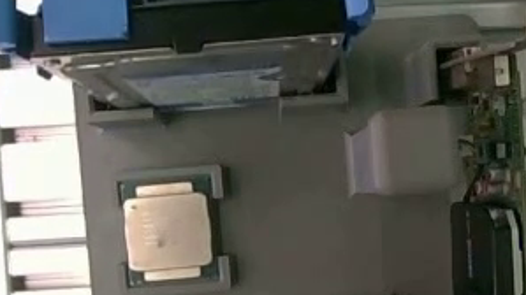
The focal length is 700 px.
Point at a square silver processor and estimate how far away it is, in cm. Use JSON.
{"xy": [166, 220], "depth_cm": 35.3}
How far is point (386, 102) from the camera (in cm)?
37.0
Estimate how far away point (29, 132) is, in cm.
37.6
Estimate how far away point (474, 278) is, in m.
0.322
